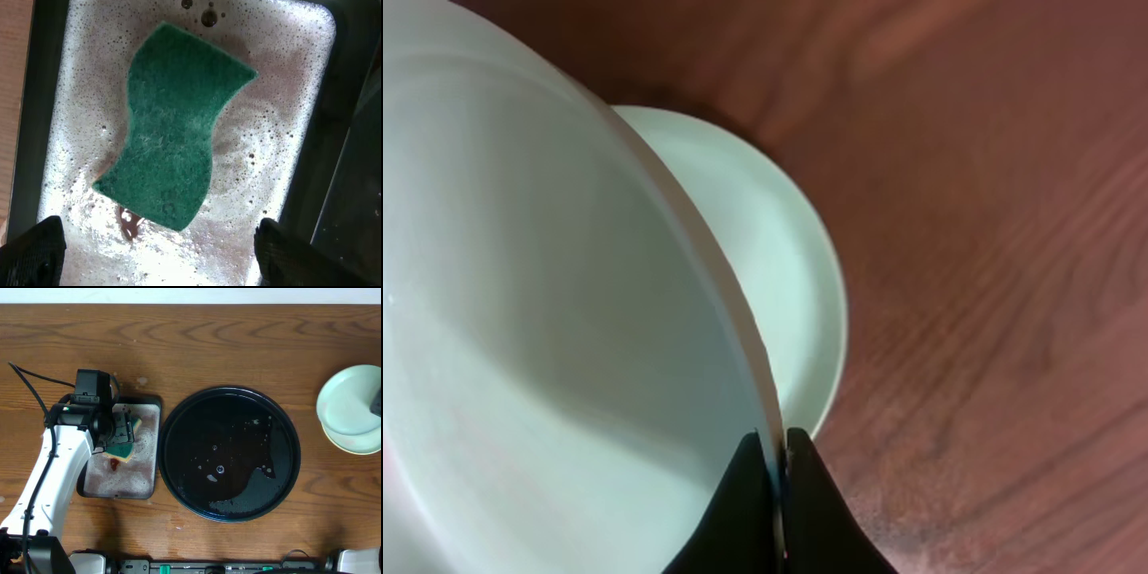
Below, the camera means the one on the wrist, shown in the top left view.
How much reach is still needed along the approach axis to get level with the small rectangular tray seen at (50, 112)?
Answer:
The small rectangular tray seen at (50, 112) is 10.1 cm ahead.
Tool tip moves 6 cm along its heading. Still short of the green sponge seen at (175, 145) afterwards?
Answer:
Yes.
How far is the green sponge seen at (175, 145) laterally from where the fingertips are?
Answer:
Best guess: 1.0 cm to the right.
